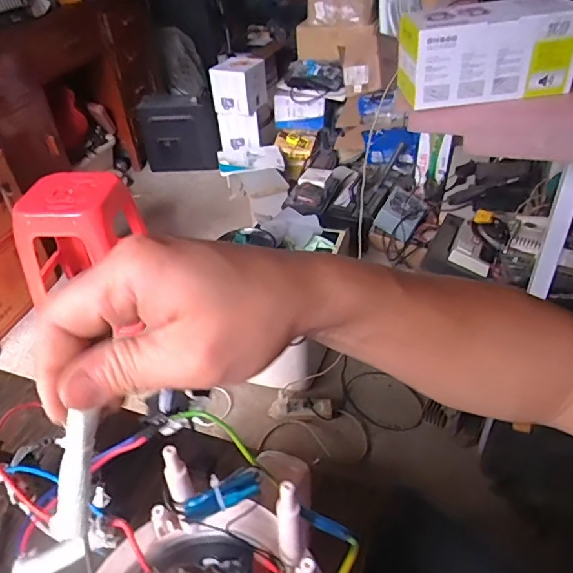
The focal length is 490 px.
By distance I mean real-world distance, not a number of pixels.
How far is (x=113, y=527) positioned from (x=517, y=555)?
1028 mm

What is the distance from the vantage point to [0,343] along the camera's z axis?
1574 mm

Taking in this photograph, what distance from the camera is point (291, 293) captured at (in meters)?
0.21

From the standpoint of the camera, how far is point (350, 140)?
7.053ft

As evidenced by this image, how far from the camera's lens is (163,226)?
2.21 metres

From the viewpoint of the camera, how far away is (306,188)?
1.80 m

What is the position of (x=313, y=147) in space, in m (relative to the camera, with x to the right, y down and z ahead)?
(0.119, -0.620, 2.158)

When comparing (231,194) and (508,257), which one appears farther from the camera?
(231,194)

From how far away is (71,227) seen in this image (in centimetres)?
140.4

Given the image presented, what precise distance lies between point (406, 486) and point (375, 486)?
75 mm

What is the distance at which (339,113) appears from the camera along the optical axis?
86.76 inches

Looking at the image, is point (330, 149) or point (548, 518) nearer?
point (548, 518)

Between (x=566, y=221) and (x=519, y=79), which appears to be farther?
(x=566, y=221)

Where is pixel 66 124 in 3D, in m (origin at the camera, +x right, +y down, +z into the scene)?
(-0.893, -0.658, 1.965)

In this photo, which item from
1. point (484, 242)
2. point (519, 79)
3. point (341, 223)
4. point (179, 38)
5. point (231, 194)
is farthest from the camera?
point (179, 38)

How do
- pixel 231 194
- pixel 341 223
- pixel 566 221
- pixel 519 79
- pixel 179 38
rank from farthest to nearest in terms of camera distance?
pixel 179 38, pixel 231 194, pixel 341 223, pixel 566 221, pixel 519 79

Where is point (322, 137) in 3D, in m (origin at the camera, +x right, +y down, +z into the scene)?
(0.161, -0.662, 2.143)

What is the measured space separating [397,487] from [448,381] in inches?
39.07

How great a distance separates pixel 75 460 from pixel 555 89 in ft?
2.48

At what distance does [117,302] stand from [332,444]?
112.6 centimetres

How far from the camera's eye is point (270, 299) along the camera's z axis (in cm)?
20.3

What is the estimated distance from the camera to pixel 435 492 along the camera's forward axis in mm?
1159

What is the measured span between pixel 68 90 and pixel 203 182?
0.66 metres
